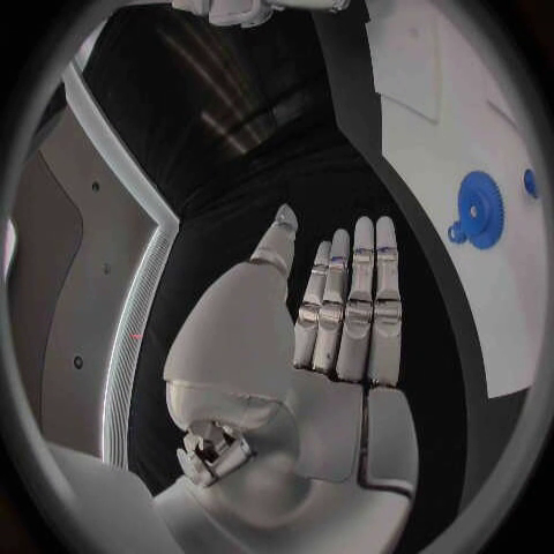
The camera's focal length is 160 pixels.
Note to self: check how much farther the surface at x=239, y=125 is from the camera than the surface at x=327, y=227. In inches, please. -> I'd say 5.7 inches.
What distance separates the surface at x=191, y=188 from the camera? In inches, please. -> About 47.1 inches from the camera.
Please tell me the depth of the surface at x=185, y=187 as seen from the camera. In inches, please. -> It's 46.5 inches away.
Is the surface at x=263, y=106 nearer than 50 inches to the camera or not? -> Yes.
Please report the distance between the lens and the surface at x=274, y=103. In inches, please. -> Roughly 31.6 inches.
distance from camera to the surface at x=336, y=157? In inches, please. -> 36.0 inches or so.
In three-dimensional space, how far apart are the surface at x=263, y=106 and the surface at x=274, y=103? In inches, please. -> 2.8 inches or so.
